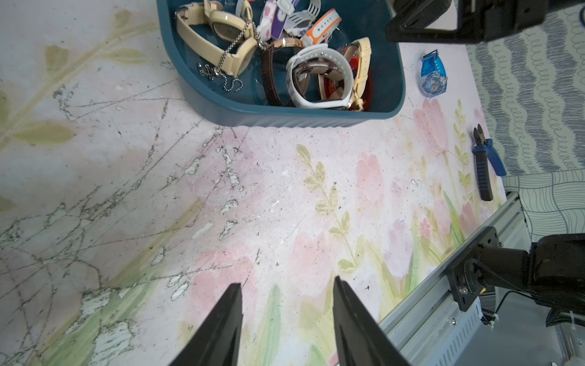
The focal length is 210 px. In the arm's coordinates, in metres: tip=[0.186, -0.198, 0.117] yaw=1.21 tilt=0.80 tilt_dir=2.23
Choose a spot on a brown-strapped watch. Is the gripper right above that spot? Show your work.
Brown-strapped watch: pixel (285, 42)
Spot straight below the gripper: (233, 259)
Error right in the picture ≈ 0.033 m
Error up in the picture ≈ 0.193 m
Picture right, in the arm's axes = (cos(yaw), sin(yaw)) = (cos(1.21), sin(1.21)) = (0.353, 0.936)
Picture up, in the arm's axes = (-sin(yaw), cos(yaw)) = (-0.936, 0.353)
Move = error right * picture right + error up * picture up = 0.033 * (0.353, 0.936) + 0.193 * (-0.936, 0.353) = (-0.169, 0.099) m
Goal = tip + move = (0.186, -0.198) + (-0.169, 0.099) = (0.017, -0.099) m
Distance to move = sqrt((-0.169)^2 + 0.099^2) = 0.196 m
Lined up (within 0.02 m)? 0.196 >= 0.02, so no
